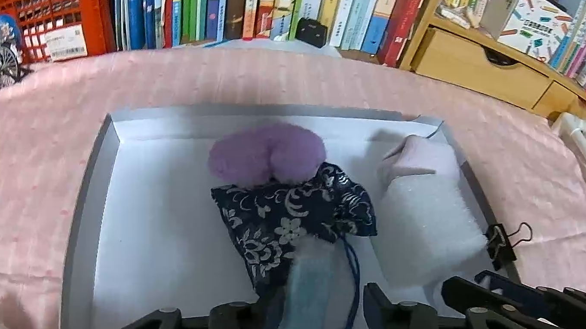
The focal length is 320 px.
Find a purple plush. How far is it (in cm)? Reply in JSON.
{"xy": [263, 154], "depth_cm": 20.0}
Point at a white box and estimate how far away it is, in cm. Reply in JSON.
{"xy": [80, 216], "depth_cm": 15.6}
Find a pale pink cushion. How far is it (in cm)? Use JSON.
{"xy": [413, 156], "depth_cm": 21.4}
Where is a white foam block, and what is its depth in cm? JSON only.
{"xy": [431, 216], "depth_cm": 17.8}
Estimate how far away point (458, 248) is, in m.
0.173
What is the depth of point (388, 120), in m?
0.274
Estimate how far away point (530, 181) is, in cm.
33.0
